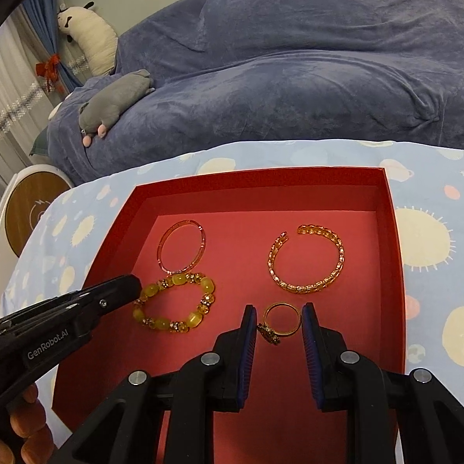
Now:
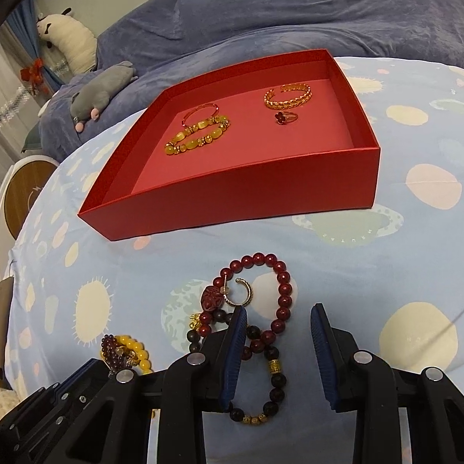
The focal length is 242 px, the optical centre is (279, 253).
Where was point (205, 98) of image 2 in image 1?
[192, 207]
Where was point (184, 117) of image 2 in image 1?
[162, 239]
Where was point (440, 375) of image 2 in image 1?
on the gripper
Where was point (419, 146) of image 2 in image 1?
hidden
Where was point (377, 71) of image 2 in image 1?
[445, 191]
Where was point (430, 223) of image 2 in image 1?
out of view
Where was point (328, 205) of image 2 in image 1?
out of view
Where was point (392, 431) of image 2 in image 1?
on the gripper
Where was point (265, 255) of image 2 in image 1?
out of view
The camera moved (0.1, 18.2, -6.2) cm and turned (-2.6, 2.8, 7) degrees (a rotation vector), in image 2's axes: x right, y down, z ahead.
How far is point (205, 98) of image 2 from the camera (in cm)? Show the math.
Match in image 1: (192, 207)
Lens distortion: too large to triangulate
Depth ≈ 29.0 cm
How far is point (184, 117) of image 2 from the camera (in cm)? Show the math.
Match in image 1: (162, 239)
Lens distortion: too large to triangulate
Depth ≈ 28.2 cm
